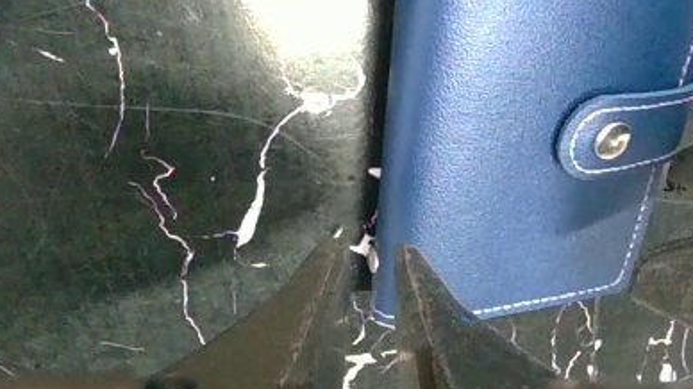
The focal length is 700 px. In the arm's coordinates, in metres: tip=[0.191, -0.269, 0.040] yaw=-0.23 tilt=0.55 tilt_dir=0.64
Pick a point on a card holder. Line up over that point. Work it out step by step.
Card holder: at (556, 4)
Where the gripper would land: (330, 204)
Error right in the image ≈ 0.042 m
Error up in the image ≈ 0.051 m
Image right, in the arm's axes = (cos(yaw), sin(yaw)) = (cos(-0.23), sin(-0.23)) = (0.974, -0.228)
Image up, in the arm's axes = (-sin(yaw), cos(yaw)) = (0.228, 0.974)
Move = error right · image right + error up · image up = 0.042 · (0.974, -0.228) + 0.051 · (0.228, 0.974) = (0.053, 0.040) m
New position = tip + move = (0.191, -0.269) + (0.053, 0.040) = (0.244, -0.229) m
Distance to move = √(0.053² + 0.040²) = 0.066 m
Lined up already (within 0.02 m)? 0.066 ≥ 0.02, so no
